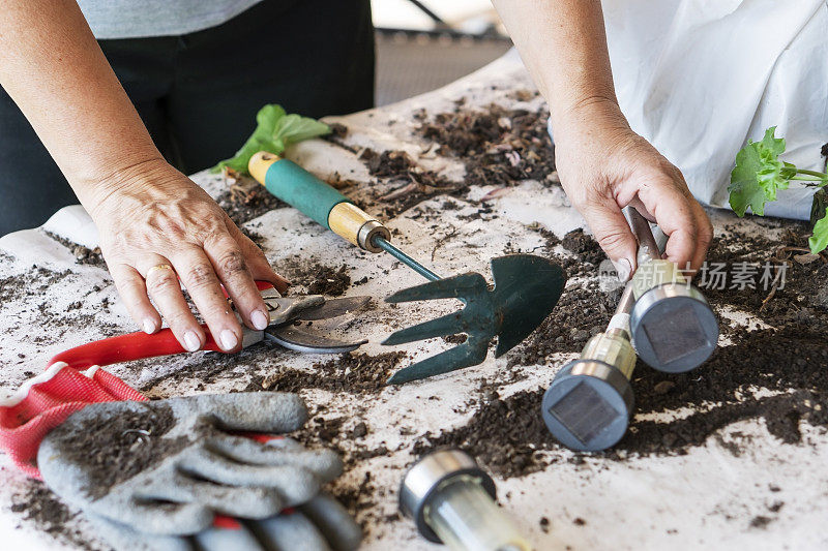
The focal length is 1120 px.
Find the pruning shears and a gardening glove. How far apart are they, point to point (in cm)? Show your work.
Pruning shears: pixel (250, 337), depth ≈ 69.9 cm
Gardening glove: pixel (184, 460), depth ≈ 58.9 cm
Gap across the image ≈ 6.2 cm
Depth gap = 69.9 - 58.9 = 11.0 cm
Straight-line distance = √(gap across the image² + depth gap²) = √(6.2² + 11.0²) = 12.6 cm
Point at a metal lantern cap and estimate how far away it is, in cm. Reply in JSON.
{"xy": [433, 481], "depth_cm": 55.5}
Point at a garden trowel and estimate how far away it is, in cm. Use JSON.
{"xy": [481, 303], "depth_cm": 67.1}
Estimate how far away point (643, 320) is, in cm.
61.7
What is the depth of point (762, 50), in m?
0.807
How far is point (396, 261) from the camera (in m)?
0.804
